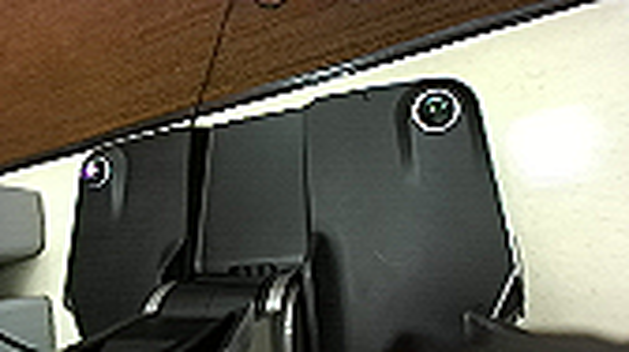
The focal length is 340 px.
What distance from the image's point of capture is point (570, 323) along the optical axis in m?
0.588

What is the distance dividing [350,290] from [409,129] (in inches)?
8.29

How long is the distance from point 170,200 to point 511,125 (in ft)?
2.055

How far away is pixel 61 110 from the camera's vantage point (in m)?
0.957

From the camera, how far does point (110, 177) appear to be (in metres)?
0.558

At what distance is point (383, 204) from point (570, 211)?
0.429 m

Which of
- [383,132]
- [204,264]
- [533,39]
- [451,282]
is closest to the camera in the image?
[451,282]

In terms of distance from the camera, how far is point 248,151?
52.7 cm

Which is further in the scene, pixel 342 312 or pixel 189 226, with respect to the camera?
pixel 189 226

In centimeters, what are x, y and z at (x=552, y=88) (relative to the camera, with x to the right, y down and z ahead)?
(45.0, -16.7, 63.8)

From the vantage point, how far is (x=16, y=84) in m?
1.022

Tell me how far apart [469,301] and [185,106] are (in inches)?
29.39

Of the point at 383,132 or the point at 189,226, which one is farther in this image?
the point at 189,226

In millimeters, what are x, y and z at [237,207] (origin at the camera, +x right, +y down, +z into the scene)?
(-114, 48, 509)

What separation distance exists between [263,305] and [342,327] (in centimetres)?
10.0

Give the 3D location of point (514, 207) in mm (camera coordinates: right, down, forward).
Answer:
(378, 60, 635)

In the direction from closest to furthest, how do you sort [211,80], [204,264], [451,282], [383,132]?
1. [451,282]
2. [383,132]
3. [204,264]
4. [211,80]

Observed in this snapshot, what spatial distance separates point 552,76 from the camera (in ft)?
2.098

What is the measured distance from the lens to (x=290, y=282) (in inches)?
14.86

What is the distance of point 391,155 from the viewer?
426 mm

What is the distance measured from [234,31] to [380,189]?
616mm

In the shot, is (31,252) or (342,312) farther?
(31,252)

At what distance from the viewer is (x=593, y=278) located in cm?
58.9
